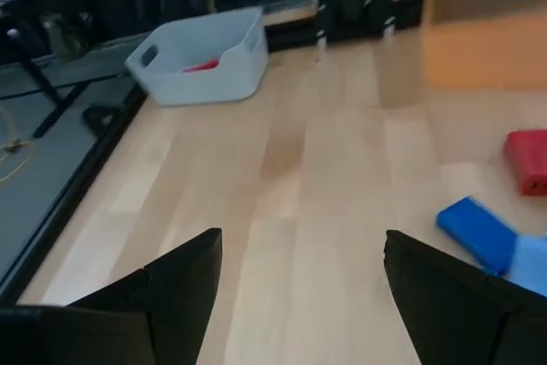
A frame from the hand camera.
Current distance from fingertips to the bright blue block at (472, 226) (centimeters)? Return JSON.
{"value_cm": 21.0}
